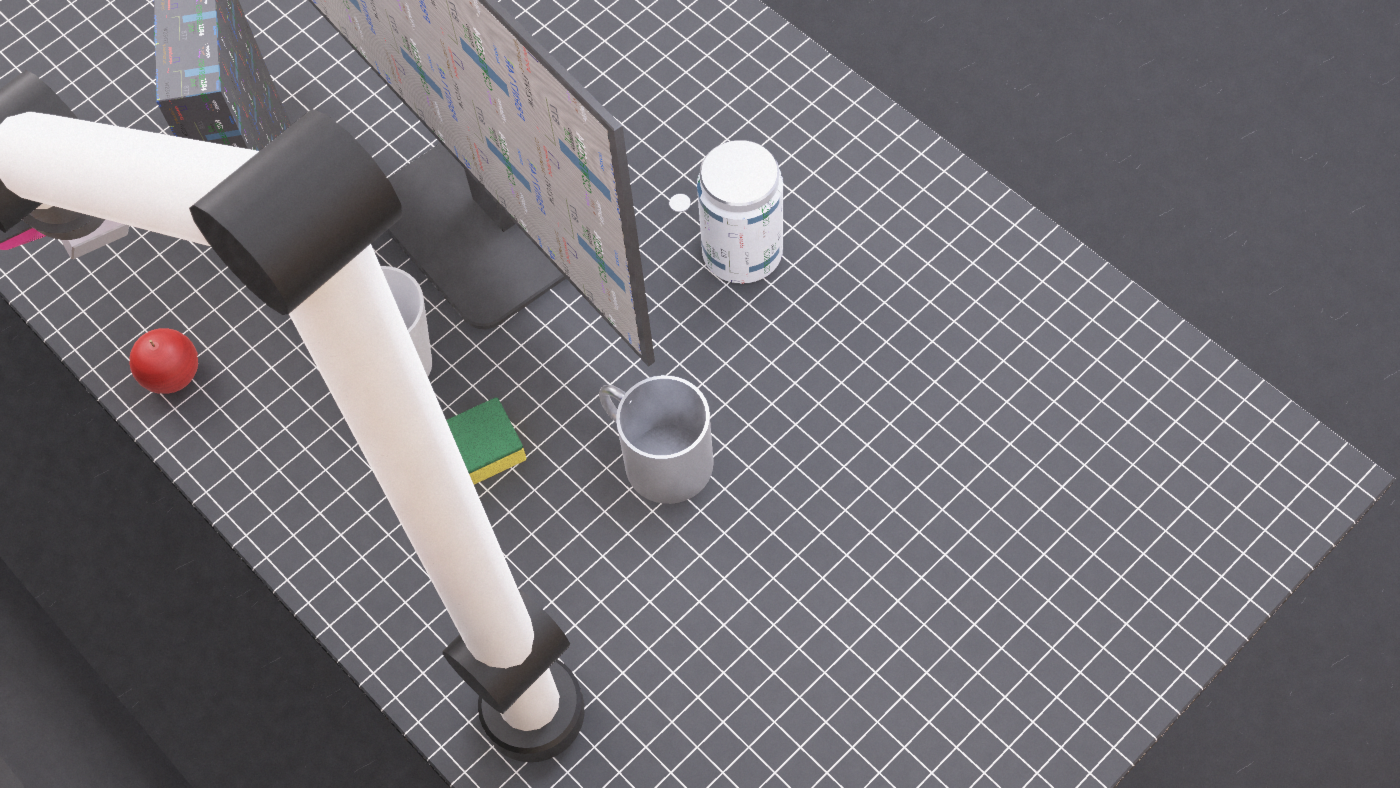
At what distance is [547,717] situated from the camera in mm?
1449

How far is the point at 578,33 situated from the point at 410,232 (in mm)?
312

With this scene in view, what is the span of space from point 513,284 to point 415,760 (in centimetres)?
83.4

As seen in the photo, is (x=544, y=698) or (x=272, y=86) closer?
(x=544, y=698)

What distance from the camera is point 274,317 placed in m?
1.707

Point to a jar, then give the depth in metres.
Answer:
(741, 211), 1.588 metres

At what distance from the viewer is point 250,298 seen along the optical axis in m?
1.719

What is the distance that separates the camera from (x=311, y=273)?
81.0 centimetres

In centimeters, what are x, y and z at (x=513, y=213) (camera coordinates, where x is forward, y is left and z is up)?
(161.2, 17.9, 17.3)

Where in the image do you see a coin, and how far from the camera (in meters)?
(680, 203), 1.749 meters

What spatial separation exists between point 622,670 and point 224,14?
0.696 meters

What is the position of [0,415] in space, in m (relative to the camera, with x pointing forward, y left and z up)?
(2.523, 1.049, -0.032)

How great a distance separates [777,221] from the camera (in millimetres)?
1633

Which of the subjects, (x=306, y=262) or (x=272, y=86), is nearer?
(x=306, y=262)

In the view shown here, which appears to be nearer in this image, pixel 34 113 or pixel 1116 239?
pixel 34 113

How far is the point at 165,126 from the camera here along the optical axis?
1828mm

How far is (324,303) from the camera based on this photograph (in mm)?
854

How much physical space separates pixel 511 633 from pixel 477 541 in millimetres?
157

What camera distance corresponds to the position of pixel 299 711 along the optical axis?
2.286m
